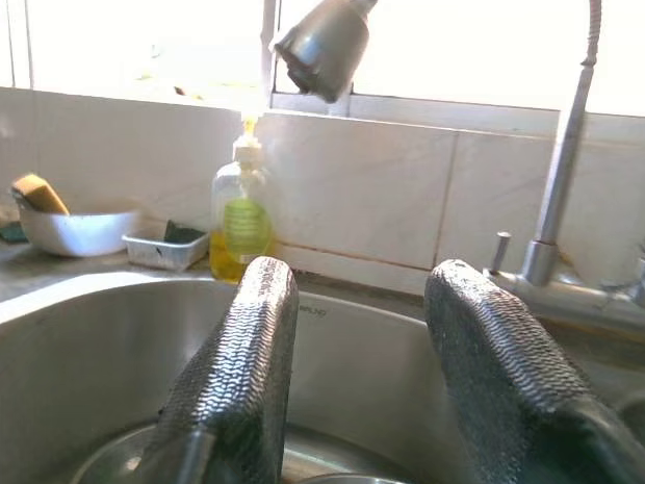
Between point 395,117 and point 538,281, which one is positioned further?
point 395,117

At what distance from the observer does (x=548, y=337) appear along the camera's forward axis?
0.223 ft

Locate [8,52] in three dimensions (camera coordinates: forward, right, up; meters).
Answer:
(0.685, -0.507, 0.306)

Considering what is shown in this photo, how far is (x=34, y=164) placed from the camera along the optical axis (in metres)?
0.617

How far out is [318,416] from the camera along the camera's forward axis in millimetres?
484

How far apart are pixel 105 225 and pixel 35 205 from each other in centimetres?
7.2

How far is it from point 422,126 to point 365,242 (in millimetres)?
143

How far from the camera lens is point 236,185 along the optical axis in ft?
1.504

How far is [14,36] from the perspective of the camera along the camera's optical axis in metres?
0.688

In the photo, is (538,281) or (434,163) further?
(434,163)

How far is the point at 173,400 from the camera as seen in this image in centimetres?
6.2

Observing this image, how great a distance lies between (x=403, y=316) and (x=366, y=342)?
48mm

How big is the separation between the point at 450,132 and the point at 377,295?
19.4 centimetres

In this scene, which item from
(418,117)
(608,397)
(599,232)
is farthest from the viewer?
(418,117)

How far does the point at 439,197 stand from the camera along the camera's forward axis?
0.462 meters

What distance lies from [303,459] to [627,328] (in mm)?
336

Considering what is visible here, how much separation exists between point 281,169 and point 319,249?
0.107 meters

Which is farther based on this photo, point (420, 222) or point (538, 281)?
point (420, 222)

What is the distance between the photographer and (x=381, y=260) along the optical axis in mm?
494

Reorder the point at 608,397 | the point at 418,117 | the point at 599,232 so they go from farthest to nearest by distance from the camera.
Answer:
the point at 418,117 → the point at 599,232 → the point at 608,397

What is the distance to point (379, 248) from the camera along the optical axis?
492mm

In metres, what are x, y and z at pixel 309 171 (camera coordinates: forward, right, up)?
(0.497, -0.015, 0.083)

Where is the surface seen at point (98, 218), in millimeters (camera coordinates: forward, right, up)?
(476, -253, 27)
